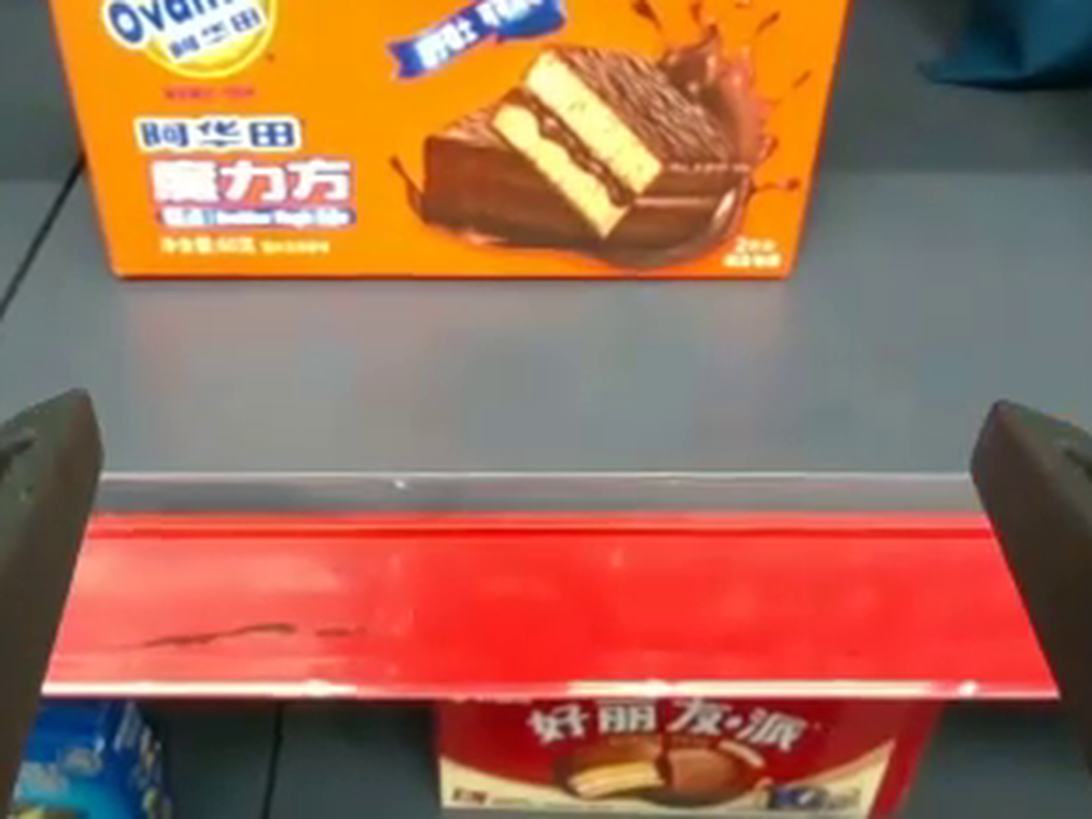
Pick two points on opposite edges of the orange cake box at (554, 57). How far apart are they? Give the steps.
Actual size ≈ 18.4 cm
Edges: (64, 57), (834, 57)
Size in the image = 834 − 64 = 770 px
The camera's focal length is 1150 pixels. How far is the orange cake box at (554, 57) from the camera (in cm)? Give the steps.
Distance = focal length × actual size ÷ size in the image = 1150 × 18.4 ÷ 770 = 27.5 cm
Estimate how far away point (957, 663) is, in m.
0.26
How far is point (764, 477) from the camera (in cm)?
24.3
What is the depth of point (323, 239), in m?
0.30
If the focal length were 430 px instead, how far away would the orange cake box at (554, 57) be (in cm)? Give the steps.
Distance = focal length × actual size ÷ size in the image = 430 × 18.4 ÷ 770 = 10.3 cm
